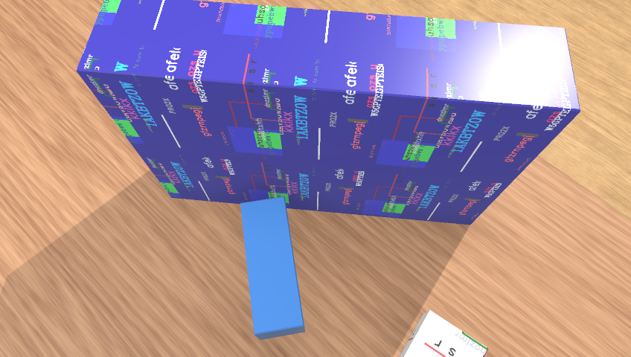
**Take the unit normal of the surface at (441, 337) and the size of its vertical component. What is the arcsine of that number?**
90°.

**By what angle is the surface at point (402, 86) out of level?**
0°.

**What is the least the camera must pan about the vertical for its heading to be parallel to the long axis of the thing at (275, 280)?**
10°.

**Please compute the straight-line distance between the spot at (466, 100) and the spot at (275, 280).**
174mm.

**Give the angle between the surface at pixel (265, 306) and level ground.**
0°.

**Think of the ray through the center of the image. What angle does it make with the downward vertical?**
25°.

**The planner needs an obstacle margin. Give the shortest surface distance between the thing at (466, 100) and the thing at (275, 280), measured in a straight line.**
4mm.

